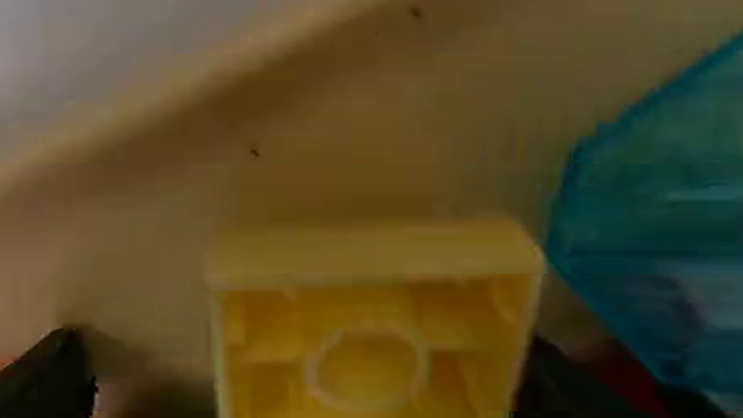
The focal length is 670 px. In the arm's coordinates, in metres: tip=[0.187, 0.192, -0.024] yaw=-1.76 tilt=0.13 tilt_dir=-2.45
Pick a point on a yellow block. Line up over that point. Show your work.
Yellow block: pixel (363, 384)
Spot straight below the gripper: (286, 358)
Error right in the image ≈ 0.006 m
Error up in the image ≈ 0.015 m, ignoring height (the point only appears below the landing spot because of the viewpoint)
Image right, in the arm's axes = (cos(yaw), sin(yaw)) = (cos(-1.76), sin(-1.76)) = (-0.188, -0.982)
Image up, in the arm's axes = (-sin(yaw), cos(yaw)) = (0.982, -0.188)
Move = error right × image right + error up × image up = 0.006 × (-0.188, -0.982) + 0.015 × (0.982, -0.188) = (0.014, -0.009) m
Target = tip + move = (0.187, 0.192) + (0.014, -0.009) = (0.201, 0.183) m
Distance to move = √(0.014² + (-0.009)²) = 0.017 m
Lined up before moving (within 0.02 m)? 0.017 < 0.02, so yes
